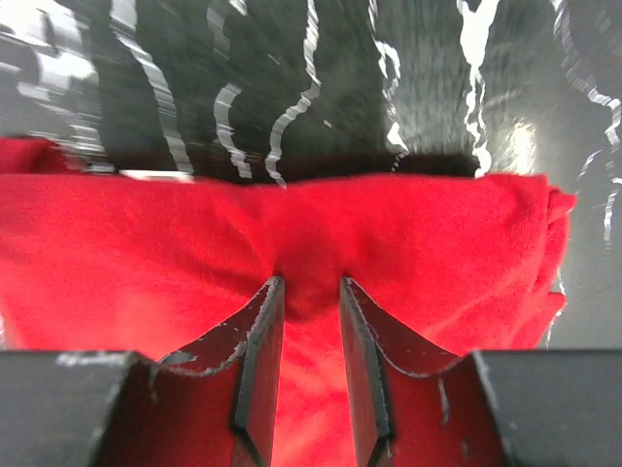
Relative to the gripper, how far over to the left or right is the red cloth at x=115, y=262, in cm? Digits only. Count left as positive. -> +7.9
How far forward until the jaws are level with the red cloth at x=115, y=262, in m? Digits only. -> 0.010
